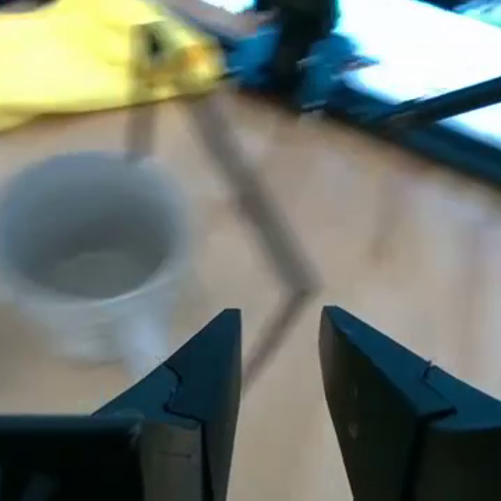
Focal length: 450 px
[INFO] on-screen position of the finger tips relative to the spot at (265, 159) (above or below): below
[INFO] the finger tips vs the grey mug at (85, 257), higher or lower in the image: lower
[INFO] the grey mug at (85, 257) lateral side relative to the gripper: left
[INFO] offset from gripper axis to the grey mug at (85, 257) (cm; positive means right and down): -12, 5
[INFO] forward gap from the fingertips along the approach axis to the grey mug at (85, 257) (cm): 19
